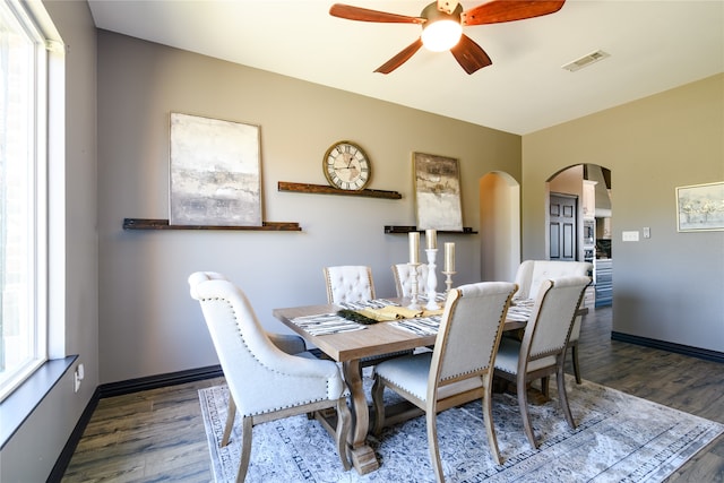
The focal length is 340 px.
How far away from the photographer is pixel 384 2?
2.33m

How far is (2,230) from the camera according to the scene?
1469 mm

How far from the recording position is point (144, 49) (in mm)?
2754

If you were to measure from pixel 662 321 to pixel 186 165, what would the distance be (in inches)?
202

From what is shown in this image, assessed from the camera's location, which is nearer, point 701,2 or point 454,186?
point 701,2

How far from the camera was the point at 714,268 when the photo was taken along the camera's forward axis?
3418mm

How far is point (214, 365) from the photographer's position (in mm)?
2975

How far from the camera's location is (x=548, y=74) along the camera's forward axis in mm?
3295

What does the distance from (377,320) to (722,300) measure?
3723 mm

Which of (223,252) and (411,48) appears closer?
(411,48)

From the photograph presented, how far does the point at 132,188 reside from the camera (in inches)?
106

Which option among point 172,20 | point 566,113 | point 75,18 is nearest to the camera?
point 75,18

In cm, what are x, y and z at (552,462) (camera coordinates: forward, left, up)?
(178, -99, -115)

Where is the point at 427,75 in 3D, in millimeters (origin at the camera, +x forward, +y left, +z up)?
(3318, -634, 1621)

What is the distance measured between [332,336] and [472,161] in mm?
3721

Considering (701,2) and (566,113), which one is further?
(566,113)

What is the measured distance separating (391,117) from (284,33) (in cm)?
165

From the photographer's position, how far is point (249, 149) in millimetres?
3117

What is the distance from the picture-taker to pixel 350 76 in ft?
11.0

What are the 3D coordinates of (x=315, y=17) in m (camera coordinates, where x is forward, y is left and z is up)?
(2.46, 0.34, 1.62)

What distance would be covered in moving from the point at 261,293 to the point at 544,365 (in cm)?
235

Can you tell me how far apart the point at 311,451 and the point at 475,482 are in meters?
0.85

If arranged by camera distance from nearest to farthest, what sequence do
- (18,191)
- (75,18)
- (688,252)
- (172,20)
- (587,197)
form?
(18,191) < (75,18) < (172,20) < (688,252) < (587,197)
